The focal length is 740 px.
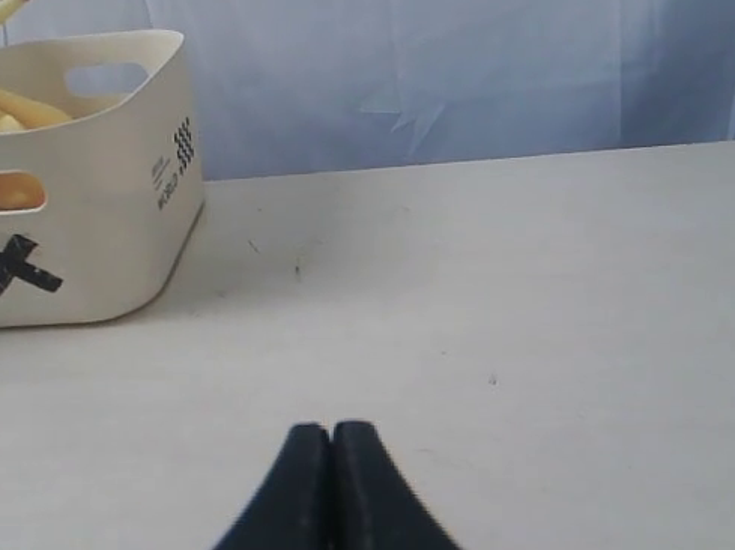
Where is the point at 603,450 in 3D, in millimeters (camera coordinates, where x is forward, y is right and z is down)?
(370, 115, 86)

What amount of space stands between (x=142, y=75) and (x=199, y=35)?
0.134 m

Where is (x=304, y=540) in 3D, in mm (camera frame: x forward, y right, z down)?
(81, -7, 29)

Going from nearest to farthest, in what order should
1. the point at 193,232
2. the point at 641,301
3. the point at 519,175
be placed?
the point at 641,301 < the point at 193,232 < the point at 519,175

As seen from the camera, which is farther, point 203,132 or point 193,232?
point 203,132

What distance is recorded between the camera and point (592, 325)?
45.8 cm

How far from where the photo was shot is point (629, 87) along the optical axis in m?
0.769

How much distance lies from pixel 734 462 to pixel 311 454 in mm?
319

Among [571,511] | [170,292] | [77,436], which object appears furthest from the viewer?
[170,292]

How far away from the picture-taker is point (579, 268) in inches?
20.25

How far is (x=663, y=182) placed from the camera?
24.23 inches

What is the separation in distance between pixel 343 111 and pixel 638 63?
0.300 metres

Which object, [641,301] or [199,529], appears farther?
[641,301]

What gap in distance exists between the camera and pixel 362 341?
1.513ft

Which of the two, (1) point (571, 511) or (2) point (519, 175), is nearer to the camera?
(1) point (571, 511)

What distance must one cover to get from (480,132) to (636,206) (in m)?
0.260

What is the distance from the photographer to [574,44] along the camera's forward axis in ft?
2.458

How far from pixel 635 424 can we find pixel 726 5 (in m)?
0.510

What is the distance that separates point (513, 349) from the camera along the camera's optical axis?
44.4 cm

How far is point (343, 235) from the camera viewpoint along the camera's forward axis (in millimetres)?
587

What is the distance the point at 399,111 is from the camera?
80.2cm

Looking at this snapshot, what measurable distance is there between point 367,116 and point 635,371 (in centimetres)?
47.3

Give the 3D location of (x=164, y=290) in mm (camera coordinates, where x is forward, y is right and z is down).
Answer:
(534, -148, 12)
